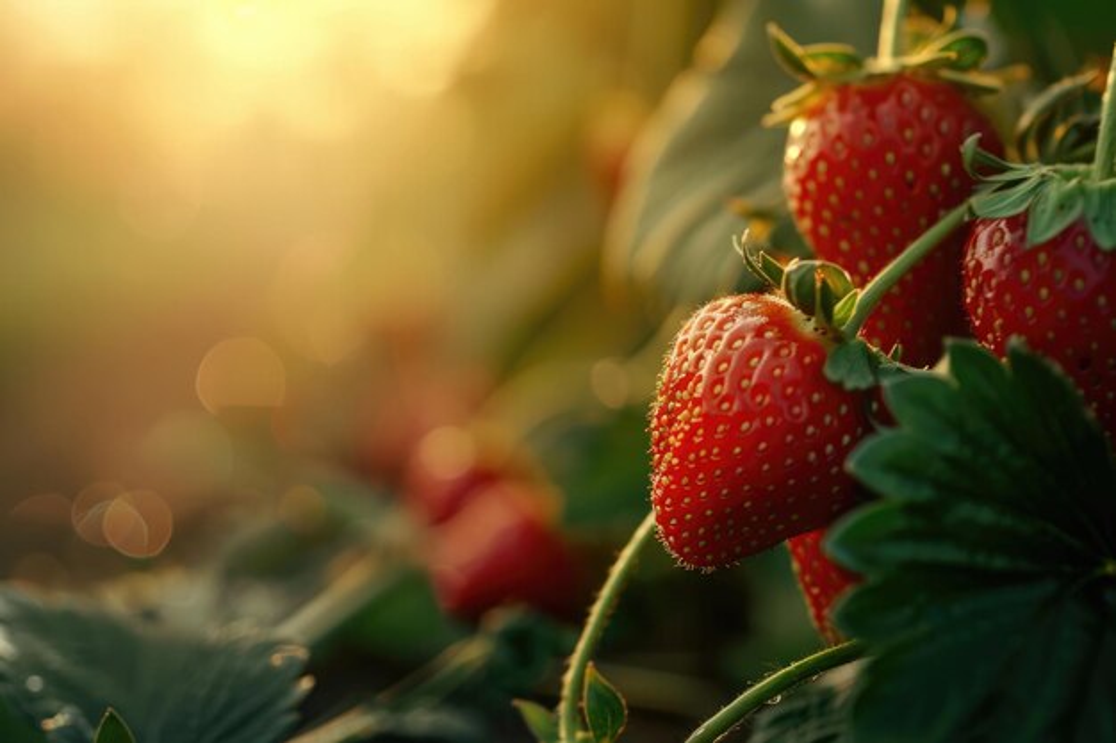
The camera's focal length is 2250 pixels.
I need the actual distance from the large strawberry at <885, 170> to the strawberry stem at <901, 268>, not the on-screen one. (in centimeters)
3.6 cm.
depth of the strawberry stem at <901, 268>
(in centimeters)
28.2 cm.
Q: distance between the green calyx at <808, 285> and the strawberry with green calyx at <769, 407> (centimeters)?
1.6 cm.
Guess how far the large strawberry at <885, 170> is from the lens. (in centimeters)
31.4 cm.
